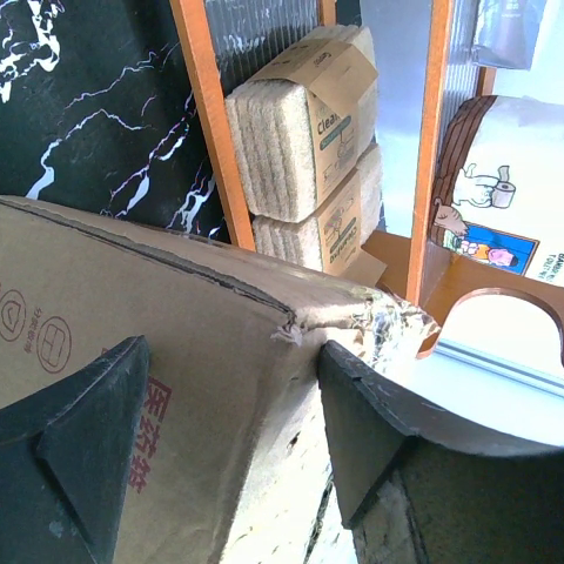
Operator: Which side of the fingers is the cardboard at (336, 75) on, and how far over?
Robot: Right: 7.1 centimetres.
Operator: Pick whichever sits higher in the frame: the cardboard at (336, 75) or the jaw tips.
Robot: The cardboard at (336, 75).
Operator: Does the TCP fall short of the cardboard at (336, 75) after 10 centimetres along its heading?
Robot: Yes.
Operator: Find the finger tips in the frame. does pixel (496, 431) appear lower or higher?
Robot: Lower.
